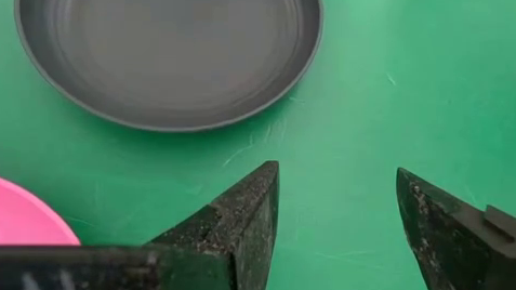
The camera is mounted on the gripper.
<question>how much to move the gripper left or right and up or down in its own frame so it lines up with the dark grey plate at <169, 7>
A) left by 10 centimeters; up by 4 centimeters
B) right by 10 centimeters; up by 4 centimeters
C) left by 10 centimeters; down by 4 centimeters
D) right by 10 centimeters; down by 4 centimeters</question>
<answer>A) left by 10 centimeters; up by 4 centimeters</answer>
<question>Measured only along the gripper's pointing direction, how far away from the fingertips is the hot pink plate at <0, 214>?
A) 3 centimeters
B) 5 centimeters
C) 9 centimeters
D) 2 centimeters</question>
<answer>B) 5 centimeters</answer>
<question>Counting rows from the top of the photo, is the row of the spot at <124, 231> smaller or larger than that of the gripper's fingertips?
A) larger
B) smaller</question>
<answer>A) larger</answer>
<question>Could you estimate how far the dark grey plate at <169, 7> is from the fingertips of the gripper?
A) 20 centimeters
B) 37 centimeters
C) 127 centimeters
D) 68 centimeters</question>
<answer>A) 20 centimeters</answer>
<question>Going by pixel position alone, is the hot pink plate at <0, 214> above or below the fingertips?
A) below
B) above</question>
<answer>A) below</answer>
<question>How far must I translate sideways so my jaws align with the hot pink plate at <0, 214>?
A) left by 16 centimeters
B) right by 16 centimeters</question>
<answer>A) left by 16 centimeters</answer>
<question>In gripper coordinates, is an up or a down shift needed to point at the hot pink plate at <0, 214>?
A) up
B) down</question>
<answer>B) down</answer>
